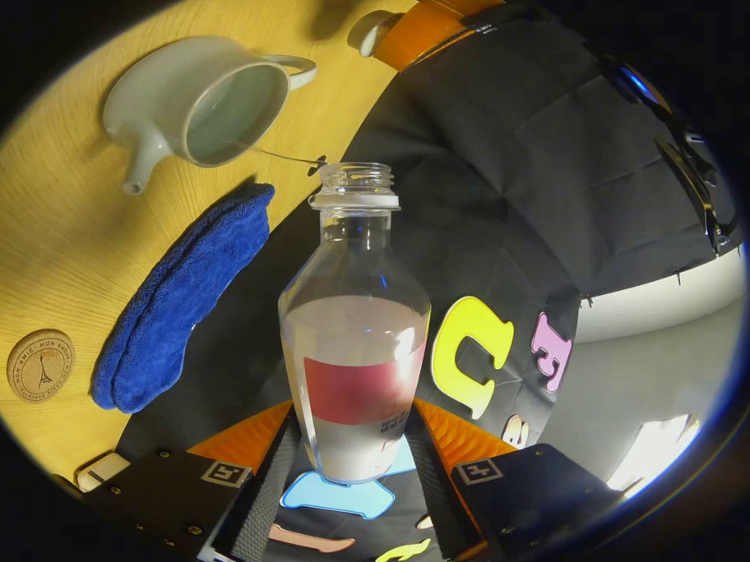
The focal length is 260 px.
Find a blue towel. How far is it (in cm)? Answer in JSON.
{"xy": [219, 245], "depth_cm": 26.6}
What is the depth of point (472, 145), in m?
0.589
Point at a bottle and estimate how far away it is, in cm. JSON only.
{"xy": [354, 300], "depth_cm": 8.2}
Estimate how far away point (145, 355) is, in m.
0.245
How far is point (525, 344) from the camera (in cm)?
76.6
